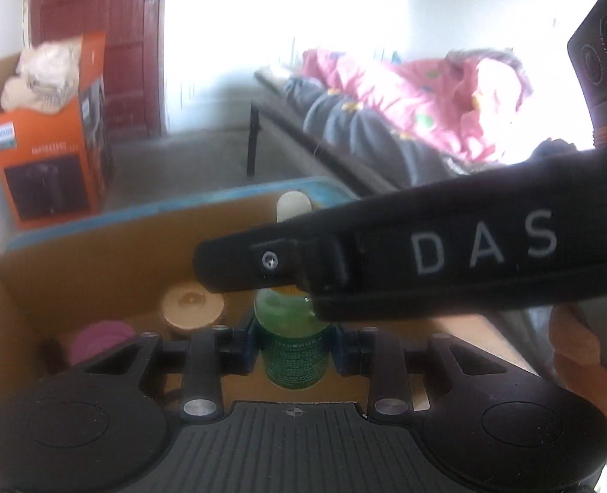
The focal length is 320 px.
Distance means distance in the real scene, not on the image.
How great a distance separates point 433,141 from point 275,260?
699mm

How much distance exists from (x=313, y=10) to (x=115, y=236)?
1.989 meters

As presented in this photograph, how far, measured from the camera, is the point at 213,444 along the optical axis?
1.98 inches

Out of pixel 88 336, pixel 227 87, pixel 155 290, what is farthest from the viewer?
pixel 227 87

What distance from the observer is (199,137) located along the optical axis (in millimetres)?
1793

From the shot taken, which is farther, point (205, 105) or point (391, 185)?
point (205, 105)

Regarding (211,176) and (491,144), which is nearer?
(491,144)

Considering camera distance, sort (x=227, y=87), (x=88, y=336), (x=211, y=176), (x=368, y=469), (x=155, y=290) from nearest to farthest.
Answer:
(x=368, y=469), (x=88, y=336), (x=155, y=290), (x=211, y=176), (x=227, y=87)

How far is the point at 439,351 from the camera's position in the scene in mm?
83

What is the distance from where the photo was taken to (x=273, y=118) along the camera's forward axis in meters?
1.112

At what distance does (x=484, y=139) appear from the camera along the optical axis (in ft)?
1.957

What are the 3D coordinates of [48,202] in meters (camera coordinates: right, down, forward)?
(-0.994, -0.165, 0.965)

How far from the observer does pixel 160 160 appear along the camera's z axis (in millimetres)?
1517

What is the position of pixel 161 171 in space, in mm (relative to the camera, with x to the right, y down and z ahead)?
(-694, -368, 1445)

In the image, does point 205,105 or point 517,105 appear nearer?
point 517,105

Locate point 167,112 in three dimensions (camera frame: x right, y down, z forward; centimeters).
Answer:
(-80.2, -79.2, 166.8)

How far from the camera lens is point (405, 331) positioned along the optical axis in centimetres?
21.7

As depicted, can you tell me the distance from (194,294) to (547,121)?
34.88 inches

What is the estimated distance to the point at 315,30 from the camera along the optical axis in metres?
1.689

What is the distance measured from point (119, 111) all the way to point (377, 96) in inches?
59.49

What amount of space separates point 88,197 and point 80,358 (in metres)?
1.078

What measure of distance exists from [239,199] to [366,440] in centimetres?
24.6

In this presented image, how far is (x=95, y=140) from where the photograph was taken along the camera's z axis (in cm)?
104.7
